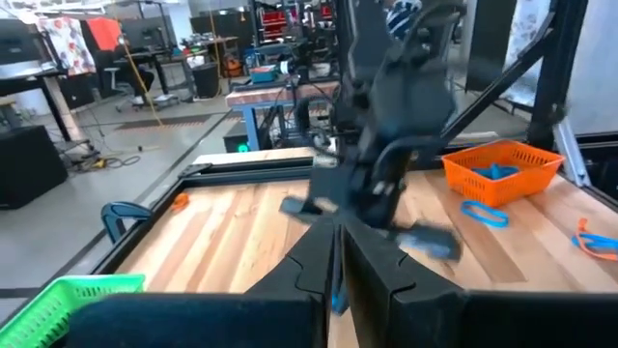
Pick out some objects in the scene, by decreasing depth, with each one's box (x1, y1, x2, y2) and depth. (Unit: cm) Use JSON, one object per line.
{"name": "orange object", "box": [225, 55, 242, 77], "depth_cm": 517.0}
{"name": "computer monitor", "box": [122, 19, 165, 47], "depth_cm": 460.7}
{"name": "black office chair", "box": [95, 50, 134, 112], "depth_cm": 427.7}
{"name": "orange object", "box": [87, 17, 121, 51], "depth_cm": 419.6}
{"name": "black box", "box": [58, 74, 96, 110], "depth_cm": 417.6}
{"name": "black box", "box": [0, 126, 68, 209], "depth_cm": 280.6}
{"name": "black box", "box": [223, 122, 272, 153], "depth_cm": 214.5}
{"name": "wooden workbench", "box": [226, 81, 338, 151], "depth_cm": 165.4}
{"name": "orange object", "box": [171, 193, 189, 212], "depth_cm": 61.0}
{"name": "wooden workbench", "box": [118, 149, 618, 347], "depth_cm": 49.3}
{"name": "orange plastic basket", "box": [442, 140, 564, 208], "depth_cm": 47.3}
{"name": "blue strap", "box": [461, 200, 509, 228], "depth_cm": 45.1}
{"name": "orange object", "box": [575, 218, 618, 261], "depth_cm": 40.8}
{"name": "blue strap", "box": [572, 233, 618, 249], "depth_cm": 38.8}
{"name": "green plastic basket", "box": [0, 275, 145, 348], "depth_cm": 33.4}

